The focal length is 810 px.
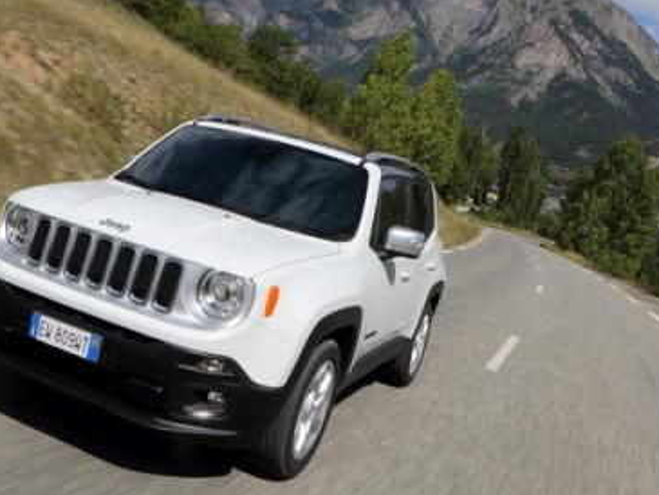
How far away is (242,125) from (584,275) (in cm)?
2986

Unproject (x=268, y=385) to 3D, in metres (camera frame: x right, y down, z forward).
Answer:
(-0.28, 0.63, 3.73)

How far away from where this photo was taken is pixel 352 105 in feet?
139

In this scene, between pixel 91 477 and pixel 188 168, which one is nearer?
pixel 91 477

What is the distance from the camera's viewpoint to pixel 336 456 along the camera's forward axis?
4802 millimetres

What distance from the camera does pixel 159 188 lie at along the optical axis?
4856 millimetres

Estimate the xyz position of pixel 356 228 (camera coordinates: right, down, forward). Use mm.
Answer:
(154, -113, 4765)

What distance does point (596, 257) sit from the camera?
71.8 meters

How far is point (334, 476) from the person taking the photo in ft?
14.7

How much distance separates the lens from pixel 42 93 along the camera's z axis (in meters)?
13.9

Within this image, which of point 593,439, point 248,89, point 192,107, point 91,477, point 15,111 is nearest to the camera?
point 91,477

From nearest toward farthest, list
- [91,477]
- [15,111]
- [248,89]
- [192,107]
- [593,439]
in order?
[91,477]
[593,439]
[15,111]
[192,107]
[248,89]

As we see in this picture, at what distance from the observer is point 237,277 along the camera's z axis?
3.59 meters

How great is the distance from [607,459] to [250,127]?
343cm

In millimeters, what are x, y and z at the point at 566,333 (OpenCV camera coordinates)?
(3483, 1257, 12352)

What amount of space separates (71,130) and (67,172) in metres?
1.31

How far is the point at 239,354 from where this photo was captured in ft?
11.8

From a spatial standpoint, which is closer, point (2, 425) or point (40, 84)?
point (2, 425)

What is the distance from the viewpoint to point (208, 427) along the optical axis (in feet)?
11.9

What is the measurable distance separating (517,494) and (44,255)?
296cm

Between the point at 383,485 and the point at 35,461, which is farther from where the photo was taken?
the point at 383,485

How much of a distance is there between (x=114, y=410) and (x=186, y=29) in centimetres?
5867

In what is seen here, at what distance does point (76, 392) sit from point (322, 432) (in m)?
1.51
